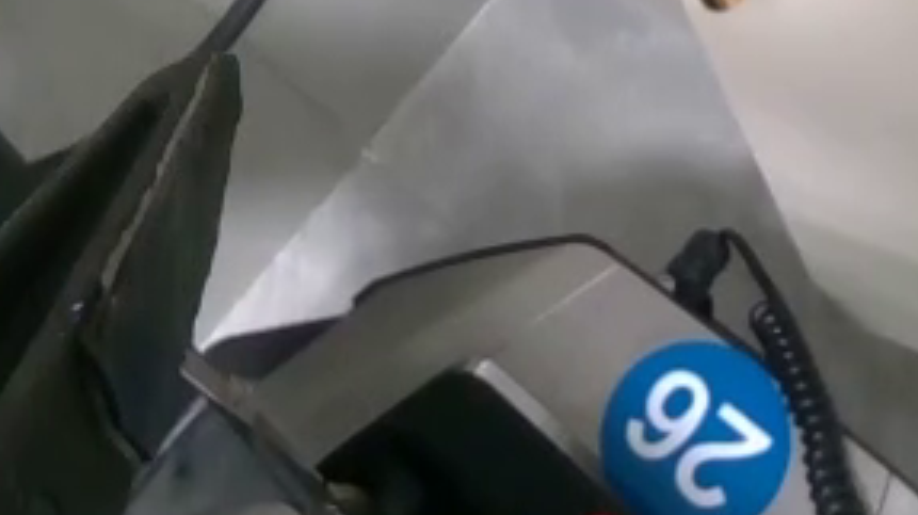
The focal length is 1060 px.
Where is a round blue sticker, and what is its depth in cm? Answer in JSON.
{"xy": [698, 423], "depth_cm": 62.8}
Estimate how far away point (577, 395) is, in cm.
65.7
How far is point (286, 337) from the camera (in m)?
0.77
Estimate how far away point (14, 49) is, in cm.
69.3
